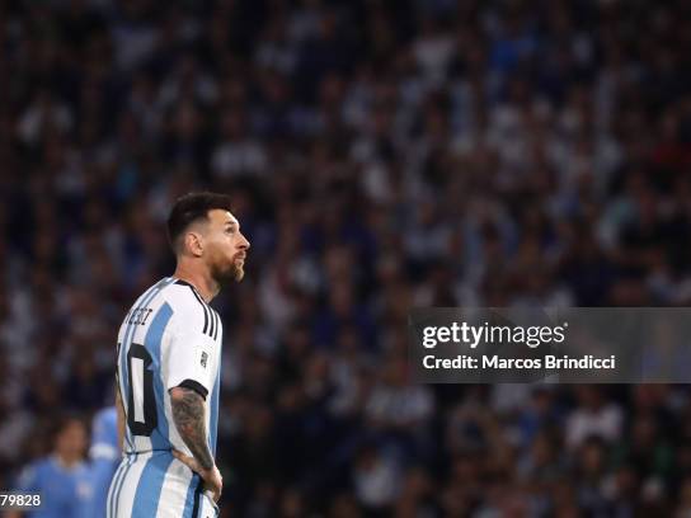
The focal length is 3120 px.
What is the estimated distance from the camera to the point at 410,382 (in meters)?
23.6

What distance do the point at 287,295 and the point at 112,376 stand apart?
1625 millimetres

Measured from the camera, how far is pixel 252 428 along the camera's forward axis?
23498 mm

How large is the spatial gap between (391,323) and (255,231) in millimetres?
2837

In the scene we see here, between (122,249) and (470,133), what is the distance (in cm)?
346

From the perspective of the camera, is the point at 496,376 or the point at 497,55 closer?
the point at 496,376

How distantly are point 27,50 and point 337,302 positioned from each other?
8.00m

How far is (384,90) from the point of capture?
93.6 ft

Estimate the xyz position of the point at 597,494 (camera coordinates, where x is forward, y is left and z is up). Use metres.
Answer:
(21.68, -1.75, -1.64)

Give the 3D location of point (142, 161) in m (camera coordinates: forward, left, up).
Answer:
(29.62, 1.92, 0.92)

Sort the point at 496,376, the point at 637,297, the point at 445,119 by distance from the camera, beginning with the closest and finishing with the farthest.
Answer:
the point at 496,376, the point at 637,297, the point at 445,119

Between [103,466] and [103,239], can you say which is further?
[103,239]

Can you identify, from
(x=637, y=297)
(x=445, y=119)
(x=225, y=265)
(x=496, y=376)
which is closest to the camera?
(x=225, y=265)

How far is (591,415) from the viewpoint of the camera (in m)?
22.4

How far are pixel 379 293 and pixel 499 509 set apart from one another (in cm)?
398

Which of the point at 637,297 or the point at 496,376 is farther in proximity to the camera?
the point at 637,297

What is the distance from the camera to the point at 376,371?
24.3 metres

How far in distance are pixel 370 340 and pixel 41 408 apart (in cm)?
297

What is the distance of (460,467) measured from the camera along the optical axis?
73.5 feet

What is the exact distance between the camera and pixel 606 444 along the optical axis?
22020 mm

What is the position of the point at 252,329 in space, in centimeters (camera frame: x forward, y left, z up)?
(2589, 77, -58)

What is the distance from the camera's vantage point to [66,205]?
2959 centimetres

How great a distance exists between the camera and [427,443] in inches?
911
